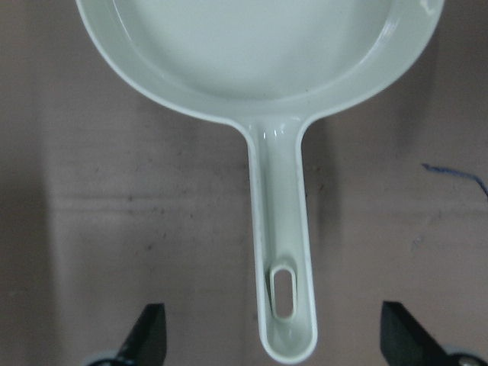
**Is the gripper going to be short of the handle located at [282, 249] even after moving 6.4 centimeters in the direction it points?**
No

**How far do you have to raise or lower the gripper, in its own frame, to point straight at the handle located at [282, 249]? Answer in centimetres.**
1.6 centimeters up relative to the gripper axis.

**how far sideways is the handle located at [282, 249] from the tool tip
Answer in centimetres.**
Approximately 0.9 centimeters to the right.

